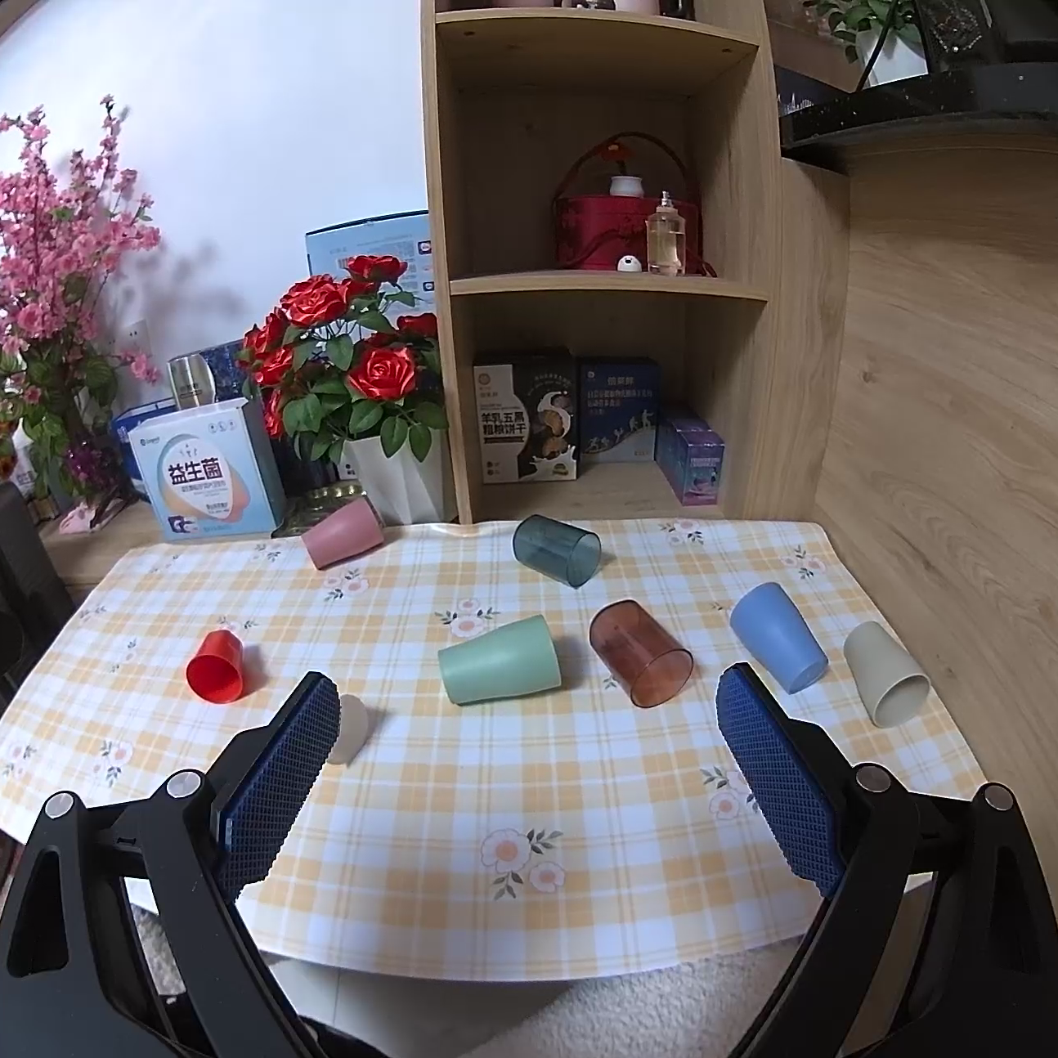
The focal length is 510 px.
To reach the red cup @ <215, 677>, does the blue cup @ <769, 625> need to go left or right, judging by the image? Left.
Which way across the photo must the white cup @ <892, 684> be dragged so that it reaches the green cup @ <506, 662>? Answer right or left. Left.
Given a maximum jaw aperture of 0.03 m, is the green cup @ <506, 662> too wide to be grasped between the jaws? Yep.
